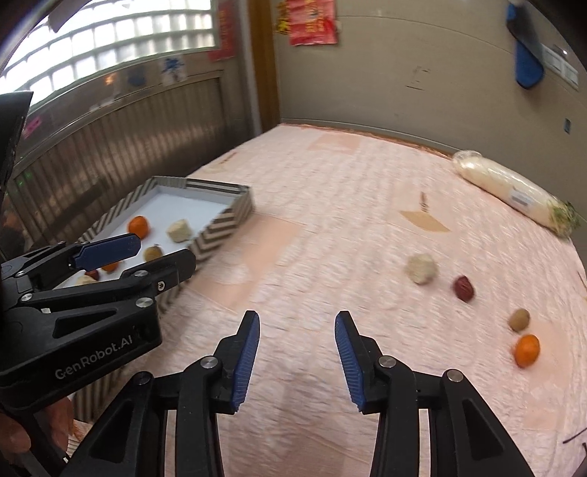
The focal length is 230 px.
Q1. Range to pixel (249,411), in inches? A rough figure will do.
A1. Somewhere near 5in.

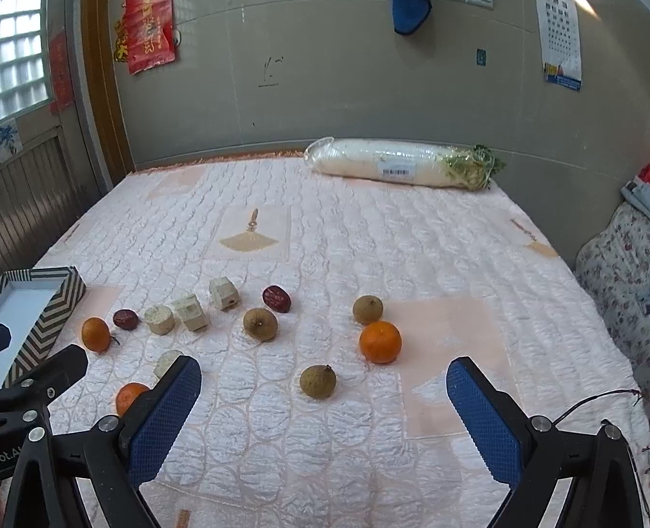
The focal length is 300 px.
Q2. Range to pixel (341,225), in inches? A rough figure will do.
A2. Somewhere near 15in.

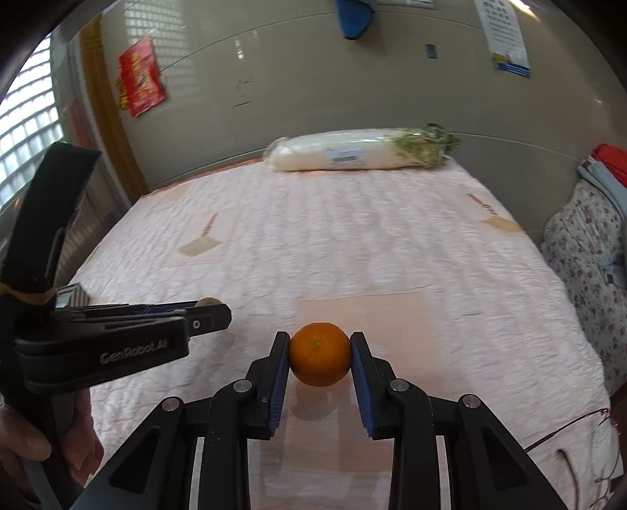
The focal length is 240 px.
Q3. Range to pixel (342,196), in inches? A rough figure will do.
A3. Somewhere near 12in.

